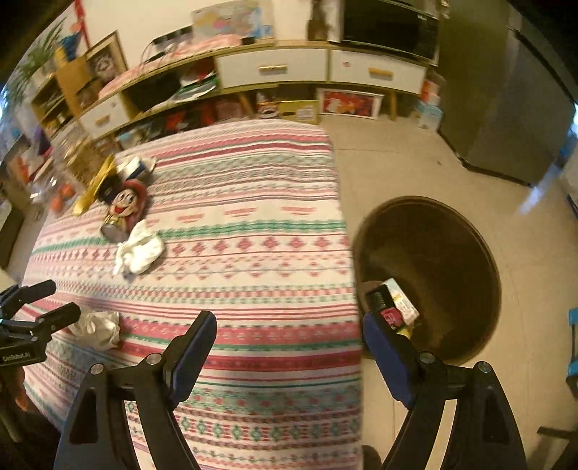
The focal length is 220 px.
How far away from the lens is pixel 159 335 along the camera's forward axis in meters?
0.194

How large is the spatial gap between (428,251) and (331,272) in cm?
26.9

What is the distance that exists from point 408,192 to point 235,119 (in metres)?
0.900

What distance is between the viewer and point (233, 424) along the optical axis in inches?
5.95

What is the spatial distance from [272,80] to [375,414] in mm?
1228

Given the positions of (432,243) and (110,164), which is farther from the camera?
(432,243)

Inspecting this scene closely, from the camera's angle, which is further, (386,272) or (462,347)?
(386,272)

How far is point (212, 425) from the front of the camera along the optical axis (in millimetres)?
149

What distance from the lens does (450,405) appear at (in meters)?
0.359

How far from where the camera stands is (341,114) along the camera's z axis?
3.153ft

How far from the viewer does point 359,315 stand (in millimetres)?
210

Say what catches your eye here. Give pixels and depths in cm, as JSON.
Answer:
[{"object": "brown bin", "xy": [433, 274], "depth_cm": 39.8}]

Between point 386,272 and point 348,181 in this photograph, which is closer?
point 386,272

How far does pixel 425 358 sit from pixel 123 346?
27.7 centimetres

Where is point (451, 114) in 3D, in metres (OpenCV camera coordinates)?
(0.828, -0.723, 0.748)

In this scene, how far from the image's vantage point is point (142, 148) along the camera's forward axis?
369 mm

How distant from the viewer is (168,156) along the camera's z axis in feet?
1.120

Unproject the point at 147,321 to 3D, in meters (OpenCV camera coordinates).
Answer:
(-0.158, 0.074, 0.201)
